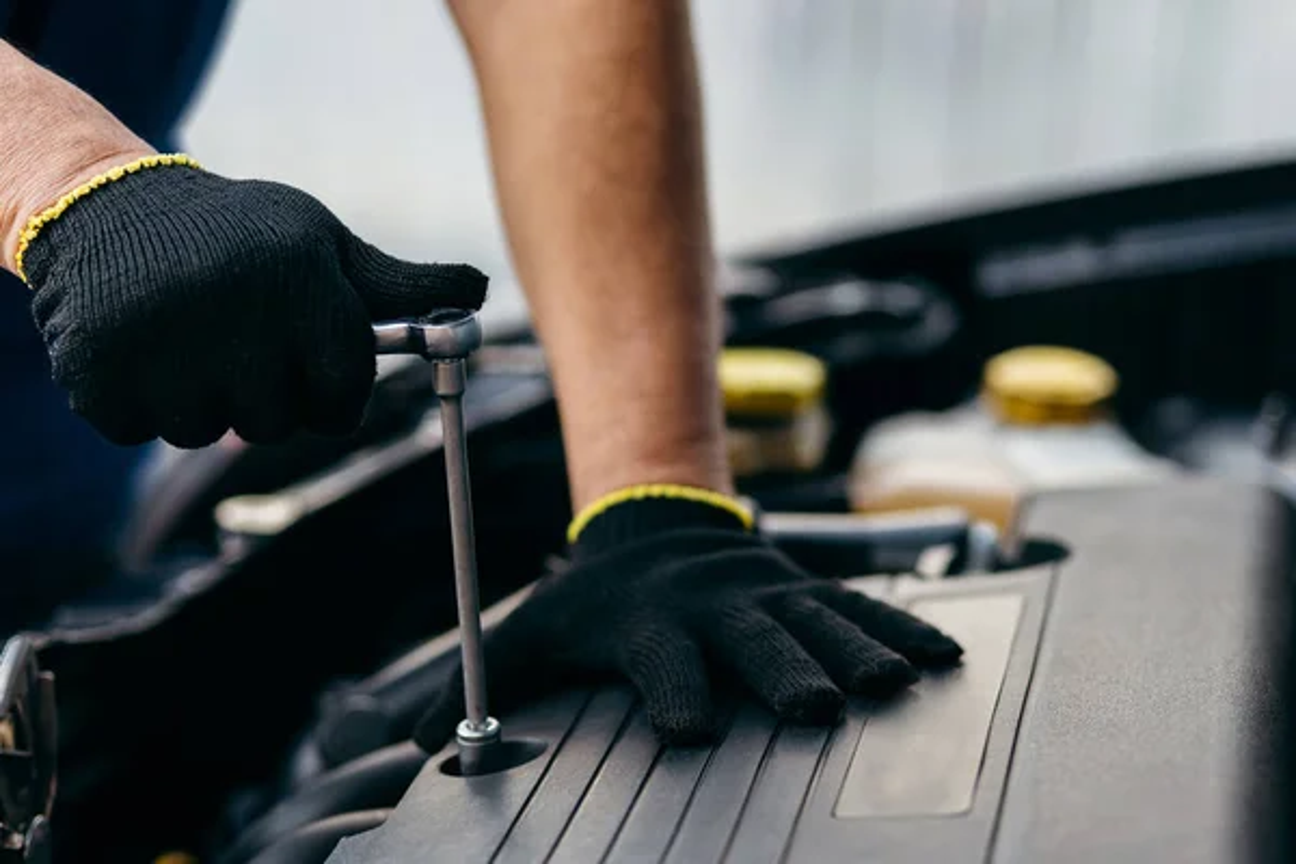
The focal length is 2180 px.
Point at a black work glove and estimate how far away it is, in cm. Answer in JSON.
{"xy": [696, 629], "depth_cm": 87.8}
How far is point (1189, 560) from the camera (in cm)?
100.2
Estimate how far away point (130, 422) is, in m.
0.787
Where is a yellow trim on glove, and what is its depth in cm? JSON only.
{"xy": [657, 495], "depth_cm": 95.5}
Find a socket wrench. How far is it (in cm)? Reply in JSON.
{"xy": [448, 387], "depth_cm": 80.6}
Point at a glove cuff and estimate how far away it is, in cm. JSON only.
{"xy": [655, 515], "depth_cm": 95.2}
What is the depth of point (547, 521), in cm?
132.1
